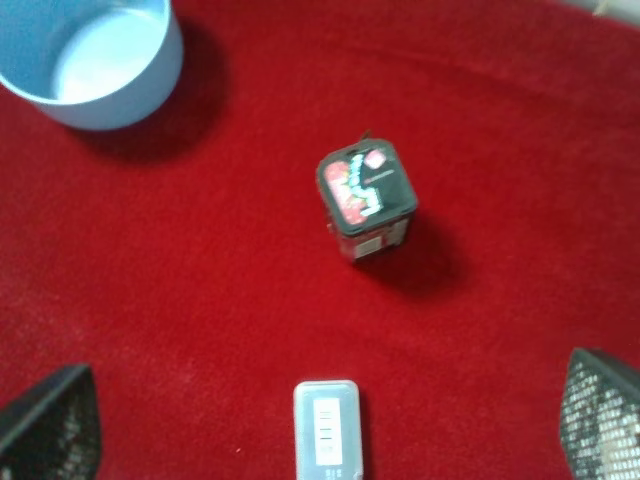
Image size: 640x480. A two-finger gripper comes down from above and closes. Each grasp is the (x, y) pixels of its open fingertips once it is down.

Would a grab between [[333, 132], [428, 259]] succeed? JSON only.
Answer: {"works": true}

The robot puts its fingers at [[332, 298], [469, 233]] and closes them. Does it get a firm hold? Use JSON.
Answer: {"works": false, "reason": "slips"}

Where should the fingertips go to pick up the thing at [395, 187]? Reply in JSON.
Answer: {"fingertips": [[308, 223], [418, 181]]}

